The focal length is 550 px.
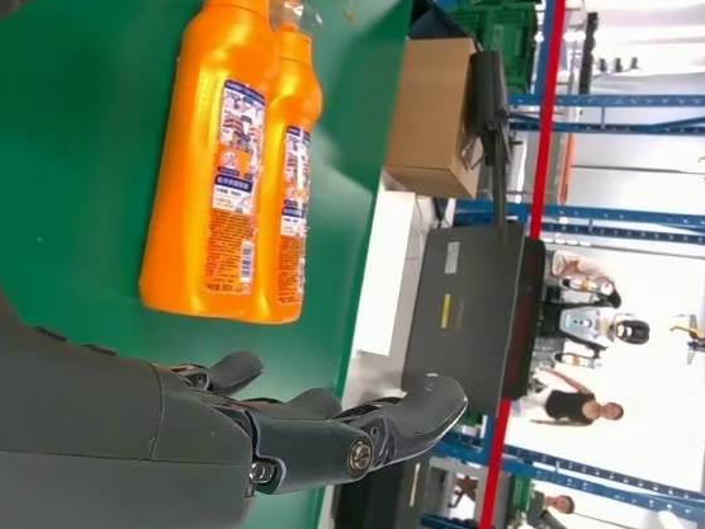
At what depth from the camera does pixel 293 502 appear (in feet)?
2.35

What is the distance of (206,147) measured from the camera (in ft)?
1.28

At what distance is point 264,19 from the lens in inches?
16.70

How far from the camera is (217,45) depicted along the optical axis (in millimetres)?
392

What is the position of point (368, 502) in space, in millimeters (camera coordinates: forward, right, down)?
(816, 23, 356)

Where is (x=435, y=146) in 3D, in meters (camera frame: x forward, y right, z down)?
(0.831, 0.125, -0.178)

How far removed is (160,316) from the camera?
0.44 meters

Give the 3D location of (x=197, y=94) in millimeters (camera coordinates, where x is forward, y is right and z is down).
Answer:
(391, -113, -123)

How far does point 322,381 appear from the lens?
758 millimetres

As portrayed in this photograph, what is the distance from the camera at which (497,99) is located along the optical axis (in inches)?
31.75

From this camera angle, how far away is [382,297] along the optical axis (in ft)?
2.82

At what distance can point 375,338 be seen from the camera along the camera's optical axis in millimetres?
858
